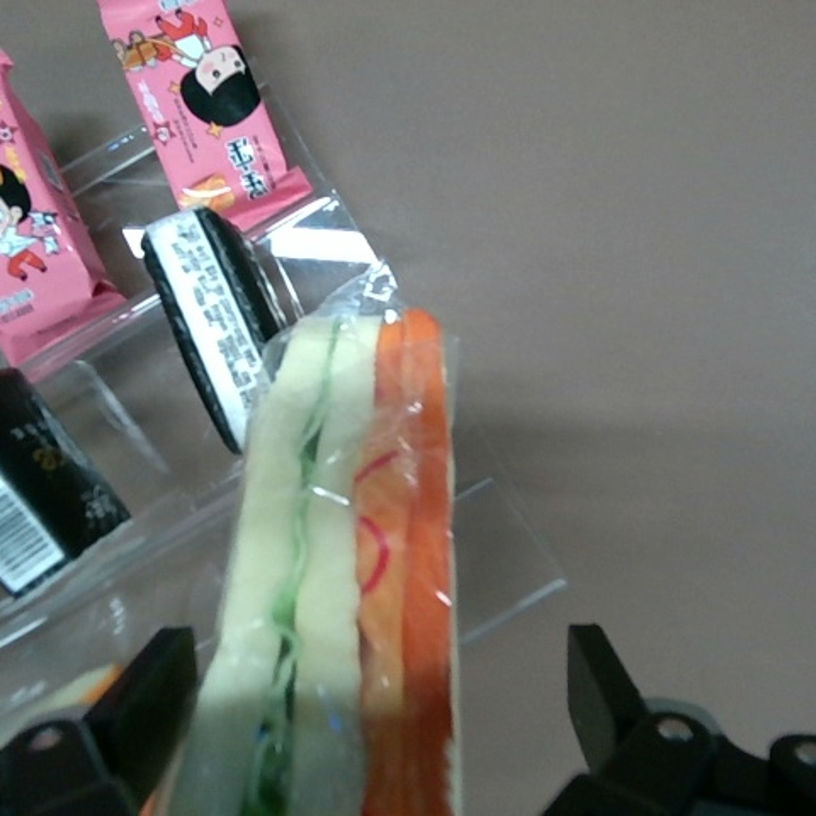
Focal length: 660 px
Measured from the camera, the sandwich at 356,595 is 135 mm away.
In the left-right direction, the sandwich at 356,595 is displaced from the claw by 5 mm left.
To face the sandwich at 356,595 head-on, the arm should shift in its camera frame up.
